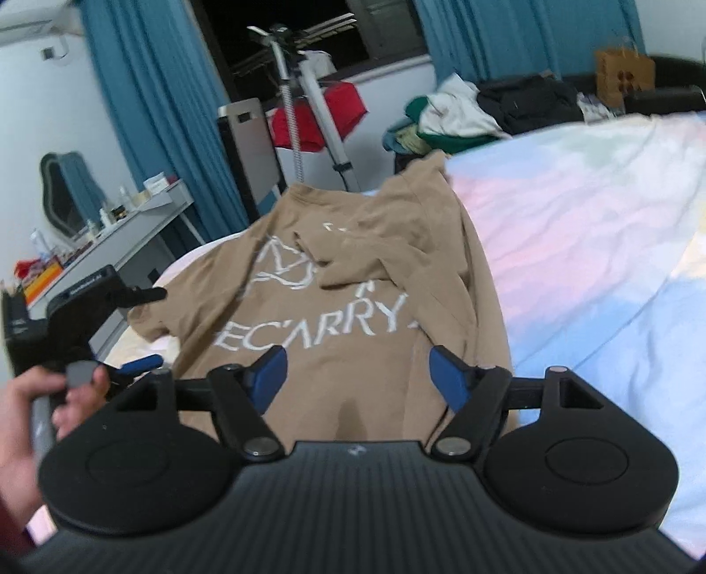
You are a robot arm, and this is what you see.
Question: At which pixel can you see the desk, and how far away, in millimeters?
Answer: (x=115, y=234), 1149 mm

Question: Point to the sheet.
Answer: (x=596, y=247)

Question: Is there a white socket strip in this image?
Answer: no

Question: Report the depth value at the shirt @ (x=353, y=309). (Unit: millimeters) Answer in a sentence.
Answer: The camera is 322 mm from the shirt @ (x=353, y=309).

